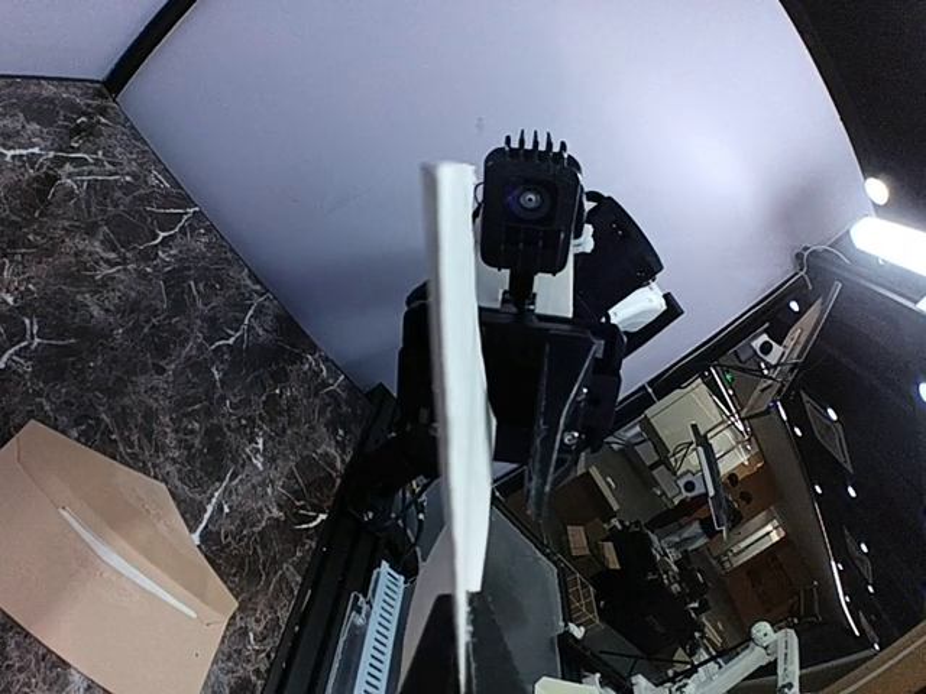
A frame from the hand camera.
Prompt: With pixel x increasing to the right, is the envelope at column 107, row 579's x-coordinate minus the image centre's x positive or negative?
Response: negative

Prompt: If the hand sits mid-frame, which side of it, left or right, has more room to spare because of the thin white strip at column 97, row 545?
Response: right

